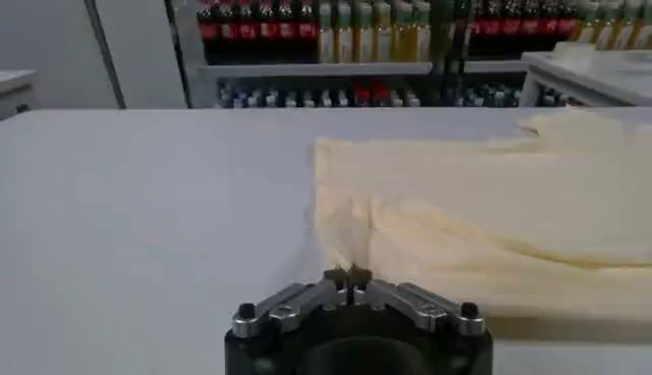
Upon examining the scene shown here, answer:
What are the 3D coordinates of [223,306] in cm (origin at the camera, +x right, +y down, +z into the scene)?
(-7.2, 8.0, 23.5)

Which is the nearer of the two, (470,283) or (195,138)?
(470,283)

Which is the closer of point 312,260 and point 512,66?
point 312,260

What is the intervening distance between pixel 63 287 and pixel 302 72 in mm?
1153

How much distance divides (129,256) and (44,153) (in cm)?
29.7

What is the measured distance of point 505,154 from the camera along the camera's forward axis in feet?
1.421

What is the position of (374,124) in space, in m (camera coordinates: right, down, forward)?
(0.075, -0.107, 0.536)

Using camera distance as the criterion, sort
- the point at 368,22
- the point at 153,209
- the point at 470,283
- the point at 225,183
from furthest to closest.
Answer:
the point at 368,22, the point at 225,183, the point at 153,209, the point at 470,283

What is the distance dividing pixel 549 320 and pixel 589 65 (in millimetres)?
1029

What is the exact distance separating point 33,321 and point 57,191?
0.642 feet

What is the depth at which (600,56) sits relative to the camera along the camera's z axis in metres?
1.046

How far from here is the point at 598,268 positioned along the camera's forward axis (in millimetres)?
263

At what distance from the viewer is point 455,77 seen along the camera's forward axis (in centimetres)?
121.8

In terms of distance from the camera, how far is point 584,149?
449 millimetres

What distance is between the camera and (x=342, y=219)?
0.316 meters

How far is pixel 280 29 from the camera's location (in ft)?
3.967

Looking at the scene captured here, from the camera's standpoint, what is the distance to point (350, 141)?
47.7cm

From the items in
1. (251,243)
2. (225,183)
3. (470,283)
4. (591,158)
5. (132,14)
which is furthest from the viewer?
(132,14)

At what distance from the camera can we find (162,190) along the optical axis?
369 millimetres

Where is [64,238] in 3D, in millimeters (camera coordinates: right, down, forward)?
(-234, 42, 297)

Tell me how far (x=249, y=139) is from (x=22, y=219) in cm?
26.6

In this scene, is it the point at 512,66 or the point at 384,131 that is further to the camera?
the point at 512,66

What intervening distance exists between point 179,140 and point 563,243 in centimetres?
47.8
